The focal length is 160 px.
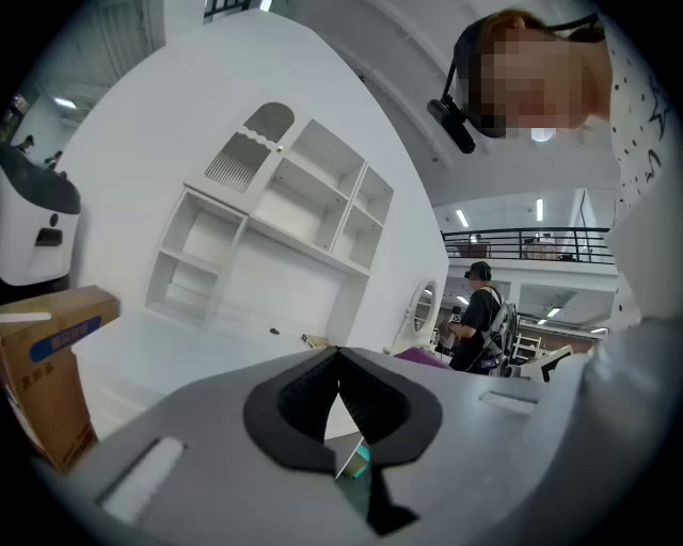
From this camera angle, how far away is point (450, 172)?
370.0cm

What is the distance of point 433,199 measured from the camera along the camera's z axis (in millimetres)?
4651

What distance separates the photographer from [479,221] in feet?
12.842

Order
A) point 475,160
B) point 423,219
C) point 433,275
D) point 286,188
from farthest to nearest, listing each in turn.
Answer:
point 475,160 → point 433,275 → point 423,219 → point 286,188

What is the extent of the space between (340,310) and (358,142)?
1315 mm

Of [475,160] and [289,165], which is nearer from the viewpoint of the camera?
[289,165]

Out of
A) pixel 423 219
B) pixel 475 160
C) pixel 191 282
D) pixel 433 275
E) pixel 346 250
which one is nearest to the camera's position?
pixel 191 282

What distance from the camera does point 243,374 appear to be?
64 mm

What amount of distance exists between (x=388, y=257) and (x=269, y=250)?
94.9 centimetres

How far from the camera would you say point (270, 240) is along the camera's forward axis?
2.762 feet

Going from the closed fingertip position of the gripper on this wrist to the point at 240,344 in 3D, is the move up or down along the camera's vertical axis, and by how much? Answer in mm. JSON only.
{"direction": "down", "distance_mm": 254}

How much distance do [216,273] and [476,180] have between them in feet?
18.294

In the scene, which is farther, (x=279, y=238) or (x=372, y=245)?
(x=372, y=245)

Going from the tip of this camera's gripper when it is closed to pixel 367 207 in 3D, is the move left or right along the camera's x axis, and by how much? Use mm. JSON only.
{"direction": "right", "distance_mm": 191}

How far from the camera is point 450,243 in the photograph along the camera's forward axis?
4.124 m

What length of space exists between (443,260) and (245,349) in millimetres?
2355

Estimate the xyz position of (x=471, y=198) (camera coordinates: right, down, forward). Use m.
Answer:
(3.726, -2.007, 3.653)

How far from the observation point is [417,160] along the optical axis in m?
3.960

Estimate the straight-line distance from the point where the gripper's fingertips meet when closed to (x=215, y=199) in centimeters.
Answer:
68.8

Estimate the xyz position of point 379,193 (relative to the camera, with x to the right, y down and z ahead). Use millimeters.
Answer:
(274, -542, 1078)

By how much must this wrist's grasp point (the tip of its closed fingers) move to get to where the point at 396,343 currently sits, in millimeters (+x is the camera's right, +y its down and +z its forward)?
(543, 702, 1362)

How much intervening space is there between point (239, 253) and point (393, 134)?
1829mm

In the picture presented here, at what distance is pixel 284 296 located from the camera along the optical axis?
899mm

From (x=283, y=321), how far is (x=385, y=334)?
948mm

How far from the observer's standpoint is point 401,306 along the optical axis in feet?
4.912

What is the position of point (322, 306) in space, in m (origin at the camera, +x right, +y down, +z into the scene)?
(-0.122, 0.251, 1.037)

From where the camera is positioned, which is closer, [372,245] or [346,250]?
[372,245]
